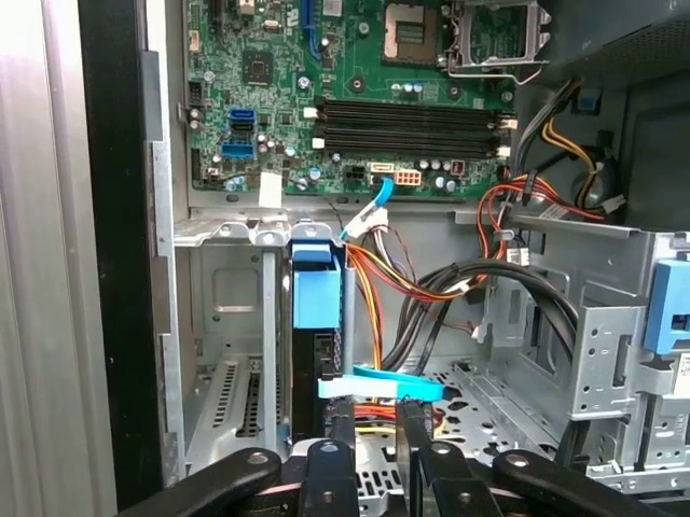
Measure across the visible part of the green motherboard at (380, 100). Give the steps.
Real size: about 24.2 cm
Endpoints: (188, 100), (511, 100)
Size in pixels = 511 - 188 = 323 px
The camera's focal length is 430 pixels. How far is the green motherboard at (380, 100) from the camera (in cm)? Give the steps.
Depth = focal length * real size / size in pixels = 430 * 24.2 / 323 = 32.2 cm
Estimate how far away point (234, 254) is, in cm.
33.7
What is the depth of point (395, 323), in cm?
36.5
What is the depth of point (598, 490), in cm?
9.2
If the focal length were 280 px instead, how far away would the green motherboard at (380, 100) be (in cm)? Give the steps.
Depth = focal length * real size / size in pixels = 280 * 24.2 / 323 = 21.0 cm
